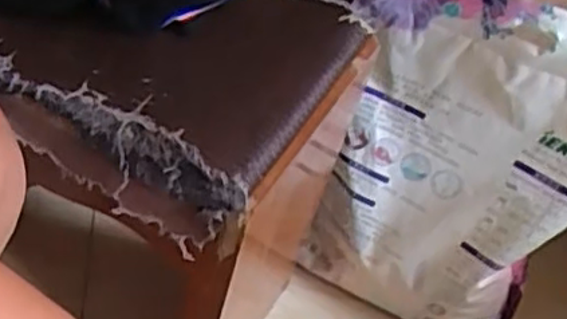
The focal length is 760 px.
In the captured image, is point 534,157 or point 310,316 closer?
point 534,157

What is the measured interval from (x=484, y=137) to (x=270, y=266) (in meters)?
0.310

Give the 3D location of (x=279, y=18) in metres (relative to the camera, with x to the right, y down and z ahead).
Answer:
(-0.004, -0.120, 0.647)

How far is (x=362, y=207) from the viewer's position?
36.46 inches

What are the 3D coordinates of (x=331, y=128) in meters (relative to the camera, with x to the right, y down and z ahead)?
(0.050, -0.035, 0.842)

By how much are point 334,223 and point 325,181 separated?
0.058 metres

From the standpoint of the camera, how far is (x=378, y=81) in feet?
2.825

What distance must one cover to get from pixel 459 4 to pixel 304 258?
0.384 meters

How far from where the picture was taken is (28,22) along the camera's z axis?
23.74 inches

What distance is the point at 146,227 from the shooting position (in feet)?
1.798

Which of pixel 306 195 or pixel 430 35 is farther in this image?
pixel 306 195

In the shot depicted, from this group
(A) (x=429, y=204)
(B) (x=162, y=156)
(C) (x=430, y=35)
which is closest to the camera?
(B) (x=162, y=156)

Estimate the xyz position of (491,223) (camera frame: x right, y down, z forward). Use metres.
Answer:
(0.219, 0.068, 0.869)

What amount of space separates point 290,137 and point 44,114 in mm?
186

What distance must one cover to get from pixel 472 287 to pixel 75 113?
1.731 ft

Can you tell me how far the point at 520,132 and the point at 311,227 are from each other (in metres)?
0.273

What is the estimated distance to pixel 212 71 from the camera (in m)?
0.585

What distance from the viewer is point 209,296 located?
60.1cm

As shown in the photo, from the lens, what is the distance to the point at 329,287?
98.9cm

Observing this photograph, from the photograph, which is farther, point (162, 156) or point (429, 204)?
point (429, 204)

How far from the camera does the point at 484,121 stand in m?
0.853

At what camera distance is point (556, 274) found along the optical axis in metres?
1.071

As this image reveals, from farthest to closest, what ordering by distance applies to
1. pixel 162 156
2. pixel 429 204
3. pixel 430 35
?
pixel 429 204, pixel 430 35, pixel 162 156
